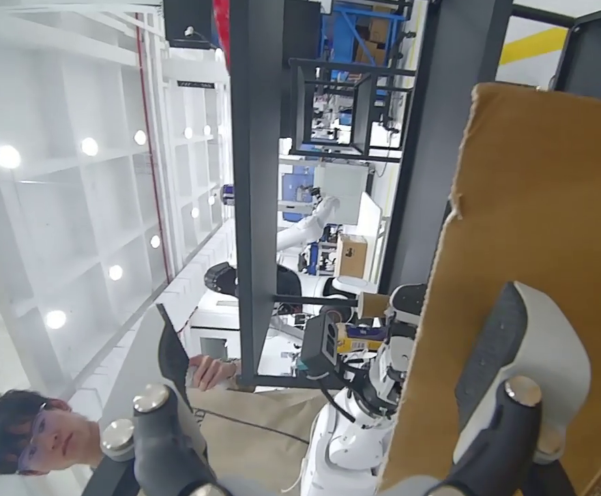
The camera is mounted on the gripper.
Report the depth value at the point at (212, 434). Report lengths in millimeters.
769
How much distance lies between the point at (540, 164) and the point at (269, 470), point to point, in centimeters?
81.6
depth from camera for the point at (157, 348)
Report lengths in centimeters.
9.8
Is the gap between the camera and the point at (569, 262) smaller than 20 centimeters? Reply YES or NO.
YES
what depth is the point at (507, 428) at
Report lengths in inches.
2.3
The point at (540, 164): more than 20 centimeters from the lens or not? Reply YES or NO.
NO
